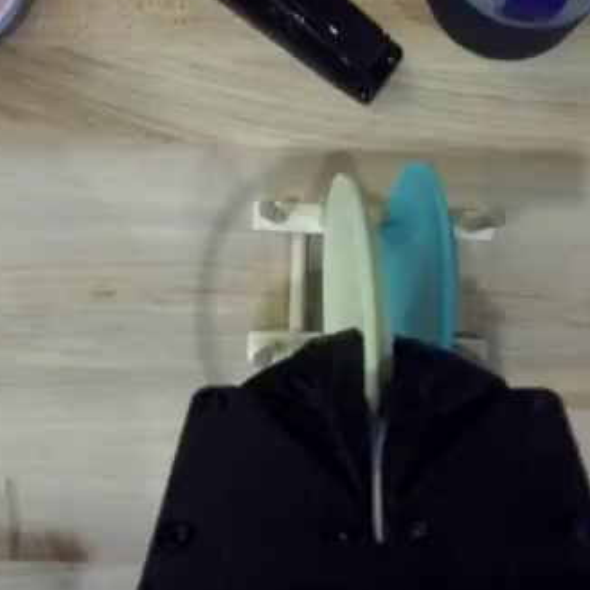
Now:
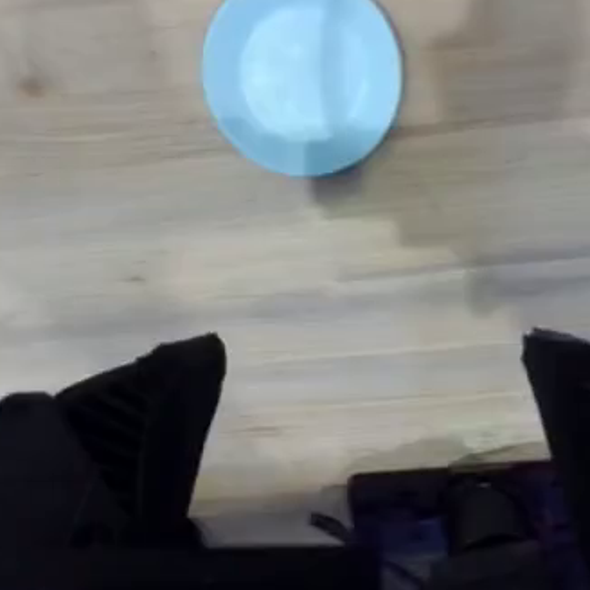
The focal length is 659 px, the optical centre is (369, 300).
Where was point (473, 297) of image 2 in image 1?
out of view
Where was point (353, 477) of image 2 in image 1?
out of view
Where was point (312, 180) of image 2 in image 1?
out of view
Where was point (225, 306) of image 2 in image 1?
out of view
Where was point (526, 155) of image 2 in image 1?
out of view
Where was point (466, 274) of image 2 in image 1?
out of view
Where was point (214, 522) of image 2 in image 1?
out of view
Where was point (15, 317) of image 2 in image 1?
out of view
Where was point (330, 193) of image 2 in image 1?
out of view
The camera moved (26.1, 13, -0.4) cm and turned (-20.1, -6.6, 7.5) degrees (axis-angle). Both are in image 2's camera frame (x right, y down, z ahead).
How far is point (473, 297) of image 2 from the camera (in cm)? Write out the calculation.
Match in image 1: out of view, so can't triangulate
Estimated depth ≈ 43.4 cm
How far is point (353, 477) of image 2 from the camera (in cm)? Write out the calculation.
Match in image 1: out of view, so can't triangulate
Estimated depth ≈ 49.0 cm
